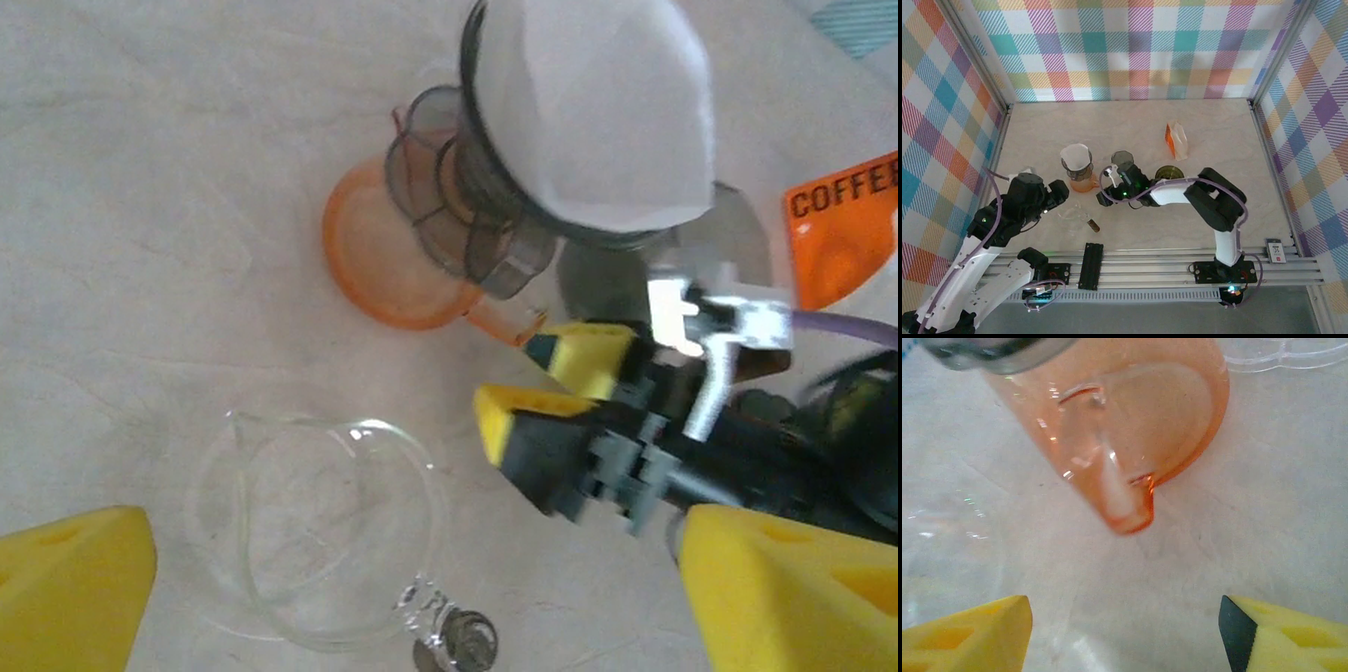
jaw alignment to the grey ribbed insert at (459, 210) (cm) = 2 right and 0 up
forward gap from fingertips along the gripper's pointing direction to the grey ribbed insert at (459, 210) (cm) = 18
